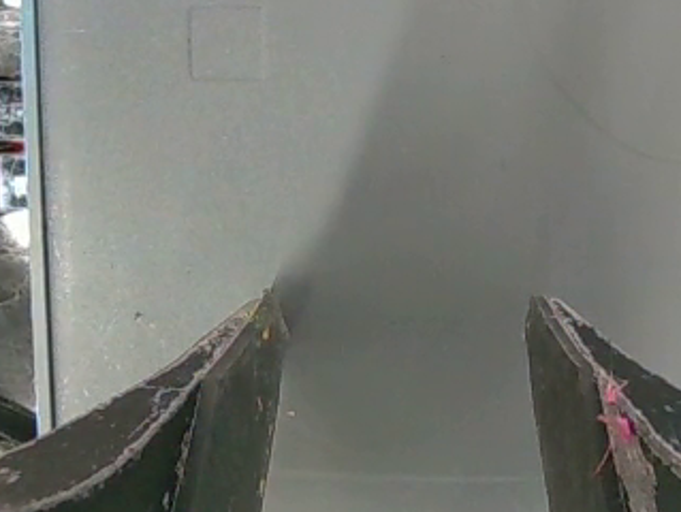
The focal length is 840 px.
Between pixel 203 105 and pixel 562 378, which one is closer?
pixel 562 378

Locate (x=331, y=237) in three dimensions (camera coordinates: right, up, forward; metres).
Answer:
(-0.001, 0.004, 0.155)

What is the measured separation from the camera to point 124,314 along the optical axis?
0.158 metres

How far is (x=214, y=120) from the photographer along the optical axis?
5.97 inches

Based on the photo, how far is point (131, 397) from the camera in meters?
0.103

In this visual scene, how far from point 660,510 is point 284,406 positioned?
0.316ft

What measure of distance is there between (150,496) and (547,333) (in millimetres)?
70

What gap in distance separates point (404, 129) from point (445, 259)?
25 millimetres

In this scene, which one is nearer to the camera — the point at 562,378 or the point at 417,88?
the point at 562,378

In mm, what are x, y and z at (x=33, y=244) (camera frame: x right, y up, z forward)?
(-55, 2, 156)

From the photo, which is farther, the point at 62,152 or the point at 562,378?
the point at 62,152

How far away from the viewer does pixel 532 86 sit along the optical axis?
0.150m

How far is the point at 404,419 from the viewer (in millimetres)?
161

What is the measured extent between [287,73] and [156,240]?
3.8 centimetres

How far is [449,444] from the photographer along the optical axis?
162mm

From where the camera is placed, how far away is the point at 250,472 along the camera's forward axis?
0.416 ft

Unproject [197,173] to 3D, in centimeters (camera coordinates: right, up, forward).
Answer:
(-2.6, 1.5, 15.3)

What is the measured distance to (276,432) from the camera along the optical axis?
0.532ft

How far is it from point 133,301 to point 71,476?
3.24 inches

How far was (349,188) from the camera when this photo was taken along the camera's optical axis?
6.04 inches

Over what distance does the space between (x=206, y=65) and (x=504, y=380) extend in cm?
8.1
